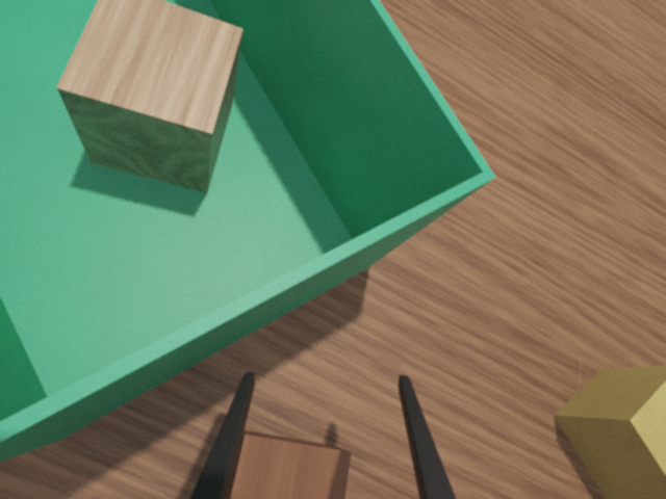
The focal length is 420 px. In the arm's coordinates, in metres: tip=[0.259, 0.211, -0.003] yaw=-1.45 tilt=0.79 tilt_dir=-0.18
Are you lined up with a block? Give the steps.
Block: pixel (153, 89)
Spot straight below the gripper: (291, 382)
Gap right in the picture ≈ -0.047 m
Gap up in the picture ≈ 0.069 m
Picture right, in the arm's axes = (cos(yaw), sin(yaw)) = (cos(-1.45), sin(-1.45)) = (0.121, -0.993)
Picture up, in the arm's axes = (-sin(yaw), cos(yaw)) = (0.993, 0.121)
Move = gap right * picture right + gap up * picture up = -0.047 * (0.121, -0.993) + 0.069 * (0.993, 0.121) = (0.063, 0.055) m
Target = tip + move = (0.259, 0.211) + (0.063, 0.055) = (0.322, 0.266) m
Distance to move = sqrt(0.063^2 + 0.055^2) = 0.084 m
Lined up (within 0.02 m)? 0.084 >= 0.02, so no
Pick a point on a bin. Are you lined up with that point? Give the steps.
Bin: pixel (186, 254)
Spot straight below the gripper: (291, 382)
Gap right in the picture ≈ -0.036 m
Gap up in the picture ≈ 0.038 m
Picture right, in the arm's axes = (cos(yaw), sin(yaw)) = (cos(-1.45), sin(-1.45)) = (0.121, -0.993)
Picture up, in the arm's axes = (-sin(yaw), cos(yaw)) = (0.993, 0.121)
Move = gap right * picture right + gap up * picture up = -0.036 * (0.121, -0.993) + 0.038 * (0.993, 0.121) = (0.033, 0.040) m
Target = tip + move = (0.259, 0.211) + (0.033, 0.040) = (0.292, 0.251) m
Distance to move = sqrt(0.033^2 + 0.040^2) = 0.052 m
Lined up (within 0.02 m)? 0.052 >= 0.02, so no
